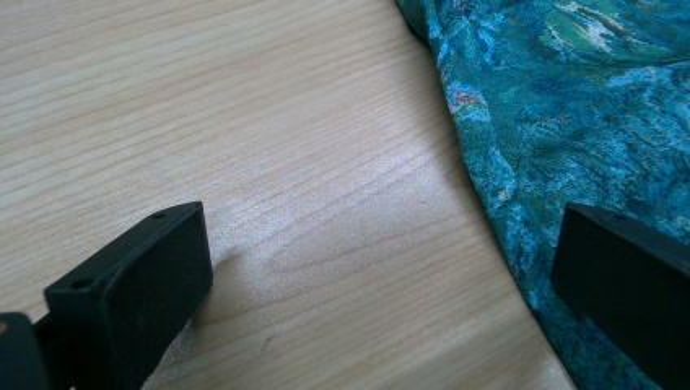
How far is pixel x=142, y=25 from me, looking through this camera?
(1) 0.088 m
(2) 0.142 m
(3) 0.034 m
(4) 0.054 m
2
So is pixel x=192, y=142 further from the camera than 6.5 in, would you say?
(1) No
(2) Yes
1
